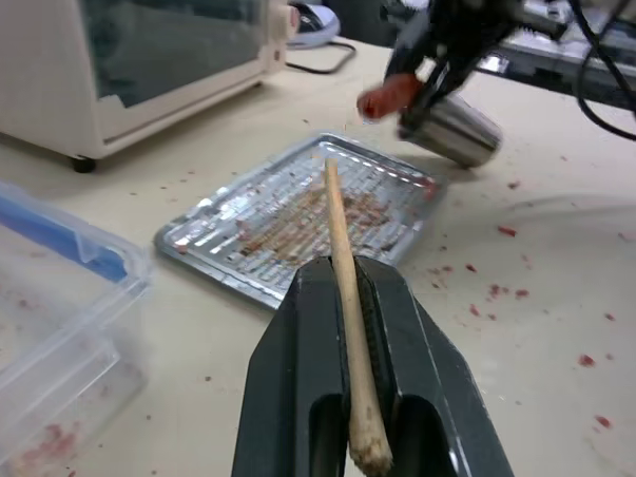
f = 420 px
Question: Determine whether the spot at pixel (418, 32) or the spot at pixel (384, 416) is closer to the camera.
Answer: The spot at pixel (384, 416), I think.

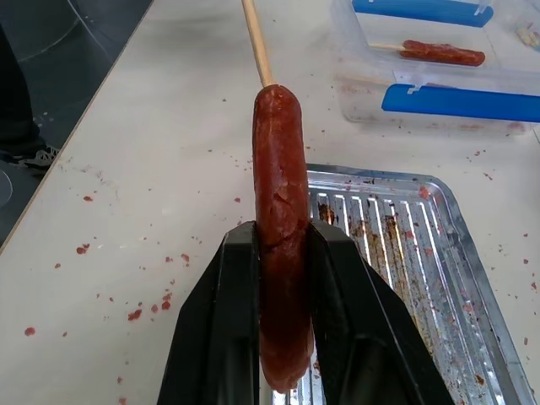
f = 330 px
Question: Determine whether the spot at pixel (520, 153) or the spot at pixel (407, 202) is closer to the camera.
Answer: The spot at pixel (407, 202), I think.

